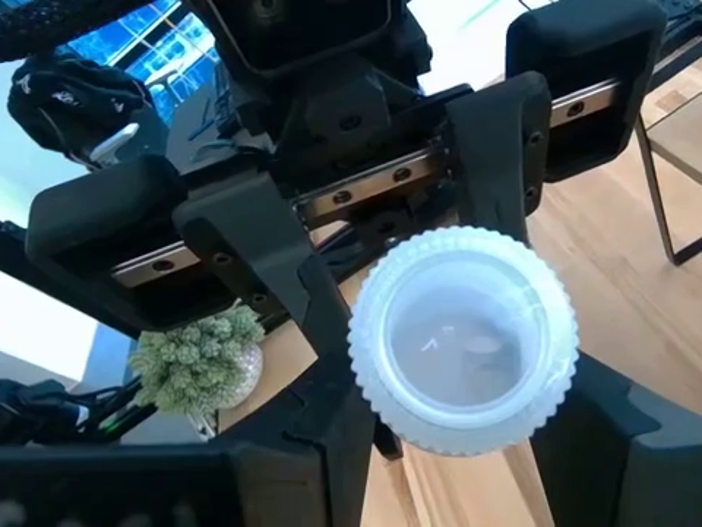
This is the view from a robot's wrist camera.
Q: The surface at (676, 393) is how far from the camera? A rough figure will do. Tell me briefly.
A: Depth: 32cm.
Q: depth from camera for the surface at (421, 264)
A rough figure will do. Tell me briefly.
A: Roughly 8cm.
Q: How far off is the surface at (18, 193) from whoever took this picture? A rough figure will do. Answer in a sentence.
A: Its depth is about 319cm.
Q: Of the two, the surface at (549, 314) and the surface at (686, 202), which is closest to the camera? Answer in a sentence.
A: The surface at (549, 314) is nearer.
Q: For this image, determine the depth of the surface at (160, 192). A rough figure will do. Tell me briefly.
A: 14cm.
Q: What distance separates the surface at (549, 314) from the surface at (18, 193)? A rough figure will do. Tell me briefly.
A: 378cm or so.
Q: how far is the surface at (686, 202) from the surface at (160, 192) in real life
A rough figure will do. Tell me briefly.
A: ~43cm
